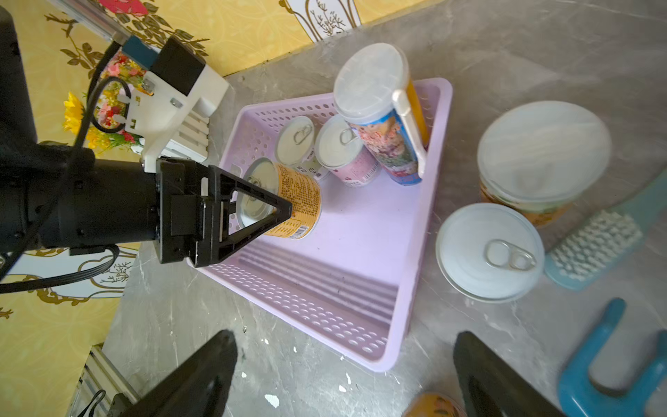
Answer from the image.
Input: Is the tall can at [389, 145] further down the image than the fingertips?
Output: no
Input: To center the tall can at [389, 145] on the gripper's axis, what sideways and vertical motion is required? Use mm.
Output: right by 44; up by 40
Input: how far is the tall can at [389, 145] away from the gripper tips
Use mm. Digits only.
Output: 170
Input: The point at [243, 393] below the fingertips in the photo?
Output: yes
